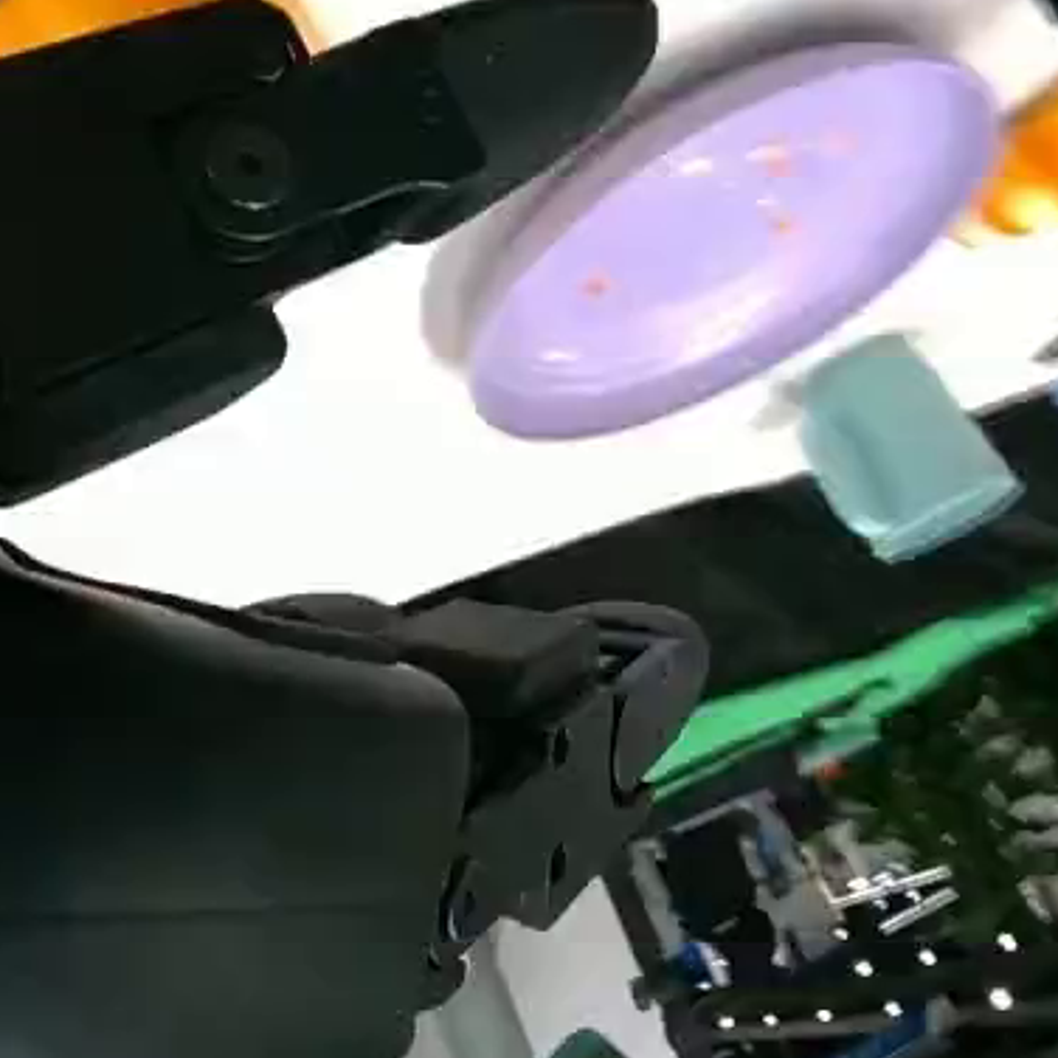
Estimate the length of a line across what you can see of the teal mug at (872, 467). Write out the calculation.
Actual size ≈ 8.4 cm
Edge pixels: (828, 502), (955, 403)
Apparent size = √((955 − 828)² + (502 − 403)²) = 161 px
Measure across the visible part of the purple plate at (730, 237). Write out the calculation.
Actual size ≈ 18.6 cm
Edge pixels: (481, 412), (981, 86)
Apparent size = √((981 − 481)² + (412 − 86)²) = 597 px
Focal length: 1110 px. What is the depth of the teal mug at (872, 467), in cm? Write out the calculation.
Depth = focal length × actual size ÷ apparent size = 1110 × 8.4 ÷ 161 = 57.9 cm
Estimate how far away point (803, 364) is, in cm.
55.5
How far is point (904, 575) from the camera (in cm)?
102.2
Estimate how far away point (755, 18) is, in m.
0.295
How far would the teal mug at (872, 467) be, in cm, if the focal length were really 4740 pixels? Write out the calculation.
Depth = focal length × actual size ÷ apparent size = 4740 × 8.4 ÷ 161 = 247.3 cm
